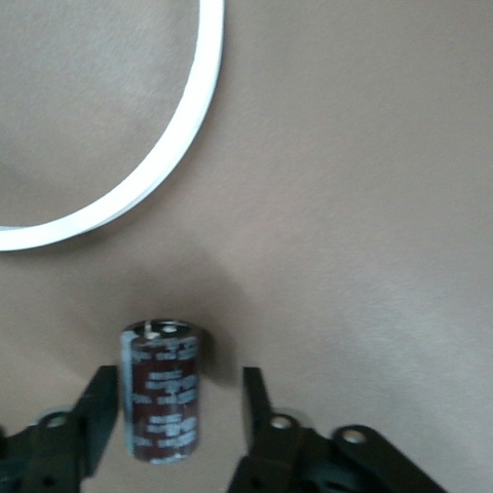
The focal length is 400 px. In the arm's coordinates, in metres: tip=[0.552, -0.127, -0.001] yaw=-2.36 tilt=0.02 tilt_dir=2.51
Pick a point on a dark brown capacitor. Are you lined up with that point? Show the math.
Dark brown capacitor: at (162, 395)
Where the gripper would land: (178, 401)
Error right in the picture ≈ -0.004 m
Error up in the picture ≈ 0.013 m
Picture right, in the arm's axes = (cos(yaw), sin(yaw)) = (cos(-2.36), sin(-2.36)) = (-0.710, -0.704)
Picture up, in the arm's axes = (-sin(yaw), cos(yaw)) = (0.704, -0.710)
Move = error right * picture right + error up * picture up = -0.004 * (-0.710, -0.704) + 0.013 * (0.704, -0.710) = (0.012, -0.006) m
Goal = tip + move = (0.552, -0.127) + (0.012, -0.006) = (0.564, -0.133) m
Length of the move = sqrt(0.012^2 + (-0.006)^2) = 0.013 m
Lined up (within 0.02 m)? 0.013 < 0.02, so yes
